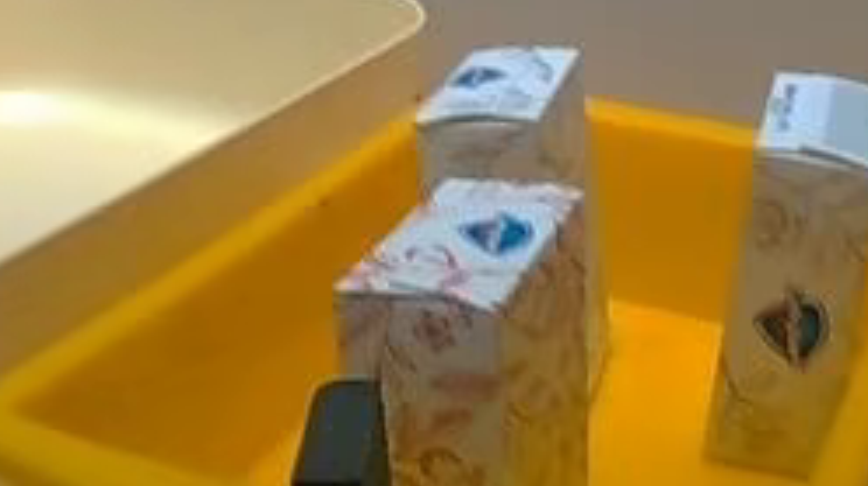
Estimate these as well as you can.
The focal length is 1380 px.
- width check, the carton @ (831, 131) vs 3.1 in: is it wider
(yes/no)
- no
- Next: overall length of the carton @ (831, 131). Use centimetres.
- That's around 11.3 cm.
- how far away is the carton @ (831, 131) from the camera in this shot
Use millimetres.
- Around 363 mm.
